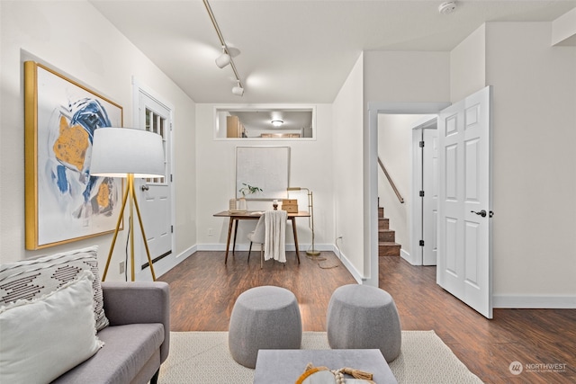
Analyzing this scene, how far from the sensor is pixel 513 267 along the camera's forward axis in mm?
2580

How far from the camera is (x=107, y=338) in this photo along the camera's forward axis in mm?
1289

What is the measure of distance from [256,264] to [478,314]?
8.76 ft

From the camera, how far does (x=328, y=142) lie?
5.00 meters

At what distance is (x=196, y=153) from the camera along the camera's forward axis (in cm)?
500

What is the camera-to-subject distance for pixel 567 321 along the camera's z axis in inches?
91.0

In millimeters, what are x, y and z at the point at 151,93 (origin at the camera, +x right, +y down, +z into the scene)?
(-1605, -1155, 3281)

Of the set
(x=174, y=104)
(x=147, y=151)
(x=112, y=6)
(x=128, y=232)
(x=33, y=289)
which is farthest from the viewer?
(x=174, y=104)

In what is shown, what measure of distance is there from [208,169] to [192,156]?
0.38m

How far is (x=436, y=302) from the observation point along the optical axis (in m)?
2.73

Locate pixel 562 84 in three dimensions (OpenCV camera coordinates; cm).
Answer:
(251, -98, 254)

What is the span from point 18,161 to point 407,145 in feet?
14.5

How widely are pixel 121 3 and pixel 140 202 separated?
6.18 ft

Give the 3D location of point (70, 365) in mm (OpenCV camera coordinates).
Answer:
(-809, 646, 1037)

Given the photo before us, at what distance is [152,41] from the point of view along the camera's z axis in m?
2.85

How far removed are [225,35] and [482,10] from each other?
7.55 ft

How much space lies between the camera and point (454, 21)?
2520mm

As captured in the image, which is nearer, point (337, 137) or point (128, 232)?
point (128, 232)

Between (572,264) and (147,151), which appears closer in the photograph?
(147,151)

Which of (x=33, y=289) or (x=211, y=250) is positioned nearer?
(x=33, y=289)

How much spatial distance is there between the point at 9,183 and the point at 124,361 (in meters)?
1.28

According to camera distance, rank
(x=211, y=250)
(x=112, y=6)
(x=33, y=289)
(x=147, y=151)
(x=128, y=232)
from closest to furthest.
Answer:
(x=33, y=289) → (x=147, y=151) → (x=112, y=6) → (x=128, y=232) → (x=211, y=250)

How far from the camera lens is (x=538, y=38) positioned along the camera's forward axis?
8.43ft
